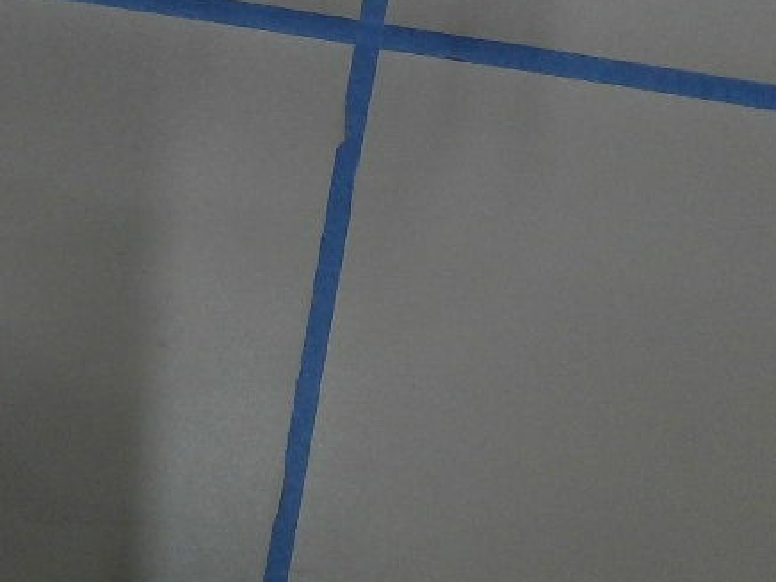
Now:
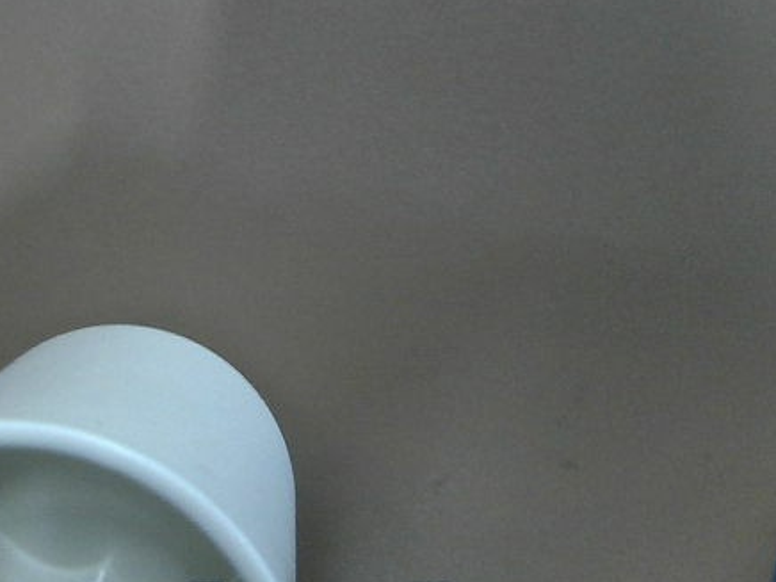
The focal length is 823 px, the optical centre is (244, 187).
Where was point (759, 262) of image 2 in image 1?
[264, 211]
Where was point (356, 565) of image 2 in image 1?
[36, 417]
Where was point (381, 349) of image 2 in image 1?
[42, 279]
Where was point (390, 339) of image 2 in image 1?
[47, 272]
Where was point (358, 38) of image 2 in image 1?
[13, 84]
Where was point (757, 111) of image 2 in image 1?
[256, 119]
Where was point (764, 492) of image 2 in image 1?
[281, 353]
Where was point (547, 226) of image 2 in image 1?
[137, 196]
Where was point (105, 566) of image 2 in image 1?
out of view
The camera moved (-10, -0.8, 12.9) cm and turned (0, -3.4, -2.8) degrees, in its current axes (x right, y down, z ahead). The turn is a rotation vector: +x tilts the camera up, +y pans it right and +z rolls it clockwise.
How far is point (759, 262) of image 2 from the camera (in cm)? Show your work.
Match in image 1: (264, 211)
Lens distortion: small
With the camera's turn undone = (264, 211) rotated by (0, 3.4, 2.8) degrees = (312, 213)
Parallax in x = 312 − 759 = -447 px
Pixels from centre = 312 − 244 = 68 px
Depth = (focal length × move right − pixels from centre × move ahead) ÷ parallax = (823 × (-10) − 68 × 12.9) ÷ (-447) = (-8230 − 877.2) ÷ (-447) = -9107.2 ÷ (-447) = 20.4 cm
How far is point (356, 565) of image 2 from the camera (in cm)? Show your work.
Match in image 1: (36, 417)
Lens distortion: small
With the camera's turn undone = (36, 417) rotated by (0, 3.4, 2.8) degrees = (76, 405)
Parallax in x = 76 − 356 = -280 px
Pixels from centre = 76 − 244 = -168 px
Depth = (focal length × move right − pixels from centre × move ahead) ÷ parallax = (823 × (-10) − (-168) × 12.9) ÷ (-280) = (-8230 − (-2167.2)) ÷ (-280) = -6062.8 ÷ (-280) = 21.7 cm
